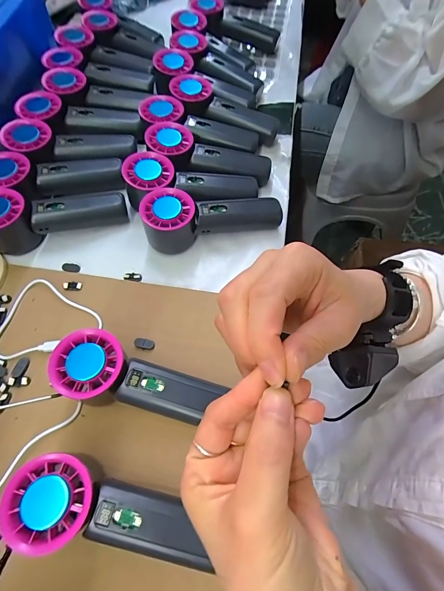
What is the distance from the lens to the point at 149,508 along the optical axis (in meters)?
0.235

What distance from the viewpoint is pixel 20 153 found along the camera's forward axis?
1.225ft

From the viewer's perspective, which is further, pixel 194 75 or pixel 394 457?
pixel 194 75

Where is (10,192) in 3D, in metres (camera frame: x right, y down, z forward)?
(-0.230, -0.113, 0.348)

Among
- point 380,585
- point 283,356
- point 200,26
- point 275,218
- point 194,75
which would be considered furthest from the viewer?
point 200,26

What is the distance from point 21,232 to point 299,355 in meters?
0.350

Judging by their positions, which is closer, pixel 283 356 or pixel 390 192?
pixel 283 356

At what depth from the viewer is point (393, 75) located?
47.4 cm

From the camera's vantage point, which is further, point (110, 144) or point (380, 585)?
point (110, 144)

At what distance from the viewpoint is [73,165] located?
390 millimetres

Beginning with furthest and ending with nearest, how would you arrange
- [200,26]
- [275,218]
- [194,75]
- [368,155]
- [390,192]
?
[390,192], [368,155], [200,26], [194,75], [275,218]

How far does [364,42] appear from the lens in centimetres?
48.3

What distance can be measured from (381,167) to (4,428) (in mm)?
749

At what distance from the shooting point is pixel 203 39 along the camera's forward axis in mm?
489

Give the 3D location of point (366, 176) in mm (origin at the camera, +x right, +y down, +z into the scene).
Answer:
(316, -259, 689)

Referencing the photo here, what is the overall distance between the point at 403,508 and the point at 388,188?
67.0 cm

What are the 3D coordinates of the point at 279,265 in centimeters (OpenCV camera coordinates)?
(2.9, -1.5, 16.1)

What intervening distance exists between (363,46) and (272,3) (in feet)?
0.831

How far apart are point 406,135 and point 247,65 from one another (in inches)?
13.51

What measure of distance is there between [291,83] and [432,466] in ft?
1.779

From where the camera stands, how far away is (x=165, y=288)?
337mm

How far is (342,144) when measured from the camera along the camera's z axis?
2.107 feet

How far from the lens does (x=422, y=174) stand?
659 mm
